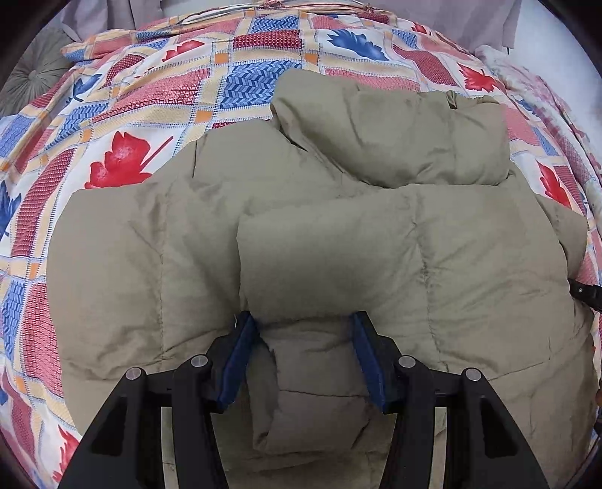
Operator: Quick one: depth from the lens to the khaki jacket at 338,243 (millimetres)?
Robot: About 103 mm.
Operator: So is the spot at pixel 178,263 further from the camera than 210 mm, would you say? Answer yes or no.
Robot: No.
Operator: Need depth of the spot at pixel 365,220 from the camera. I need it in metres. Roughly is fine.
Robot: Depth: 0.11 m.
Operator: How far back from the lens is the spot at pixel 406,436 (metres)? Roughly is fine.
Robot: The depth is 0.04 m.
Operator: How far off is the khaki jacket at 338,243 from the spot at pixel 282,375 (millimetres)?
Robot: 65 mm
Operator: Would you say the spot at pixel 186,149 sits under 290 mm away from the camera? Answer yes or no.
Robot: Yes.
